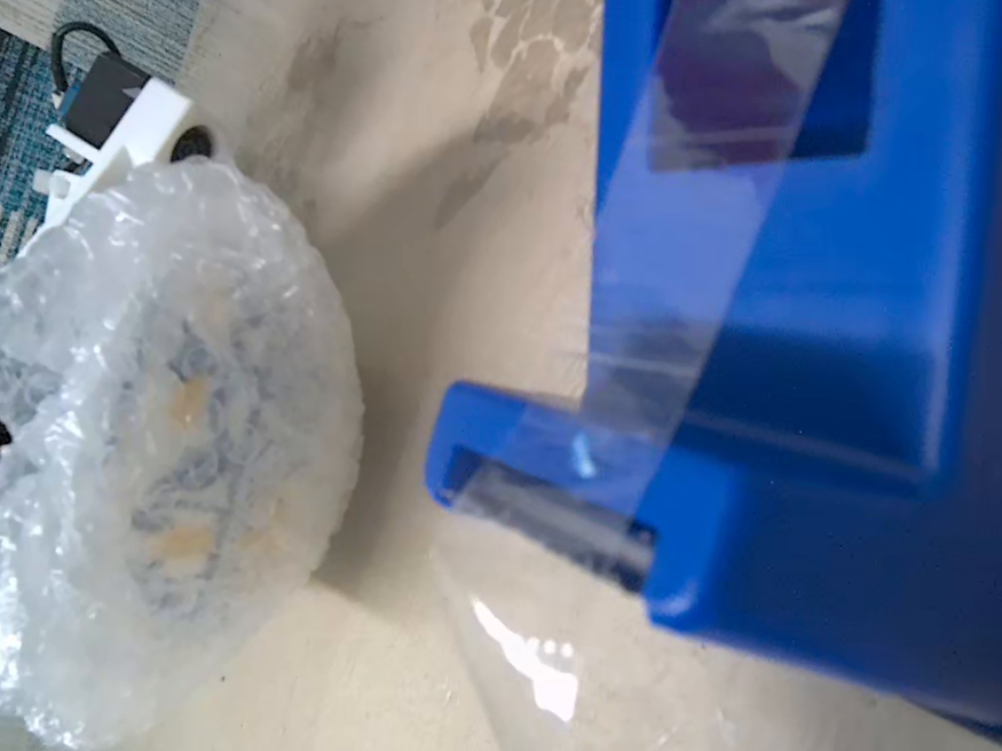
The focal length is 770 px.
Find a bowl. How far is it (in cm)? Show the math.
Position in the image: (210, 432)
Endpoints: (10, 444), (357, 472)
Apparent size = √((357 − 10)² + (472 − 444)²) = 348 px
True size ≈ 8.5 cm
Distance = focal length × true size ÷ apparent size = 770 × 8.5 ÷ 348 = 18.8 cm
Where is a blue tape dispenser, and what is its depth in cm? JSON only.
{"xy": [959, 325], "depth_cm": 6.8}
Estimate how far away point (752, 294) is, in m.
0.083
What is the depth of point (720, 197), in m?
0.085
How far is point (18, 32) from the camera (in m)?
0.701
